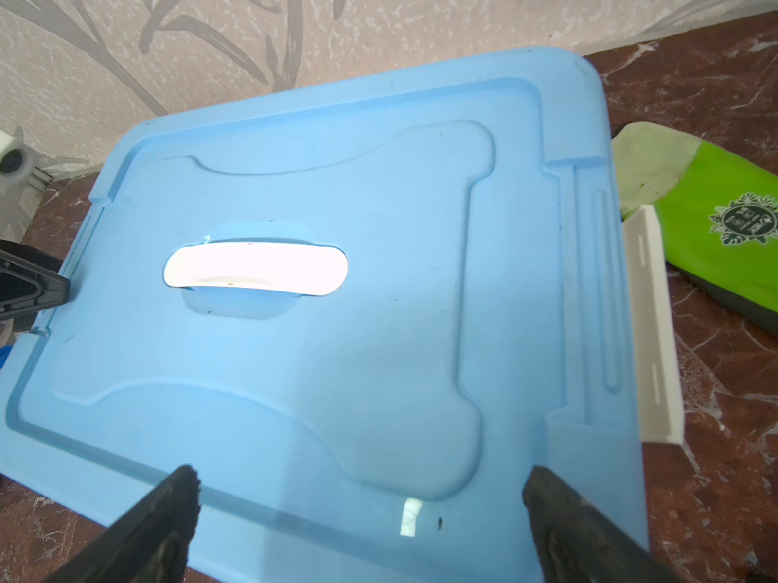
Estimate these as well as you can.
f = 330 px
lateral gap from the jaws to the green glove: 29.1 cm right
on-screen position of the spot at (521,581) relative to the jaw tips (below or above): below
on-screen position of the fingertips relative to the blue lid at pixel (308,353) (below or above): below
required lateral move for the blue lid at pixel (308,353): left
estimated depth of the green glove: 25.0 cm
